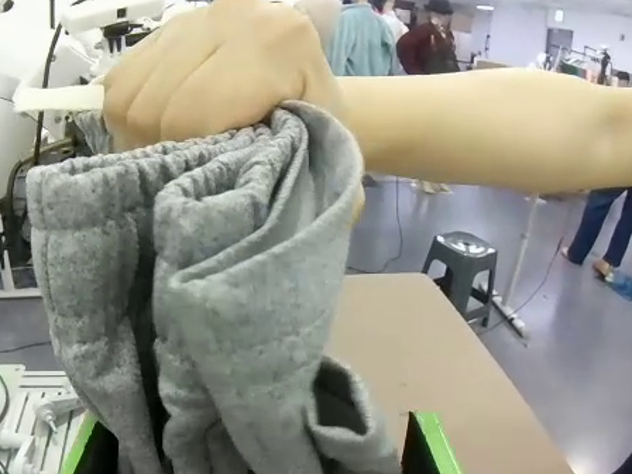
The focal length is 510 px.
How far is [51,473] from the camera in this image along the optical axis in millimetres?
610

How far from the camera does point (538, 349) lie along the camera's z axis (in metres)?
2.274

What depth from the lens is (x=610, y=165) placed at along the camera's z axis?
32.6 cm

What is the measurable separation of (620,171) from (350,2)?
384.8cm

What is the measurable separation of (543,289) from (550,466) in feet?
8.240

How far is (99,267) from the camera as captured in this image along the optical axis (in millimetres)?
95

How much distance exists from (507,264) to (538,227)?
90.4 cm

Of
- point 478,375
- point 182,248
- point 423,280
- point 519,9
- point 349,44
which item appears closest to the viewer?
point 182,248

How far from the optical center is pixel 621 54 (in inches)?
198.27

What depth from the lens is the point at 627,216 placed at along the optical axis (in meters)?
2.838

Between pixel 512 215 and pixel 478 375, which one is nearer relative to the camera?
pixel 478 375

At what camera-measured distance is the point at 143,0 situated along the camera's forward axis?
0.315m

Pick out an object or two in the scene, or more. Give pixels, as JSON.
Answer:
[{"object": "grey folds", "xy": [223, 325]}]

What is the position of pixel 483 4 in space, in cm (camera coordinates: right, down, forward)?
(198.1, -270.8, 533.2)

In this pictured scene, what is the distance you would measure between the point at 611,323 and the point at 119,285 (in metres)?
3.007

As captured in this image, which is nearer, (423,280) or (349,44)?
(423,280)

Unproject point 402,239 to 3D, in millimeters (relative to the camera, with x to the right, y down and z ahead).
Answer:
(564, 9, 3284)

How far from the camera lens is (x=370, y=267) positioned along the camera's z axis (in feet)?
9.449
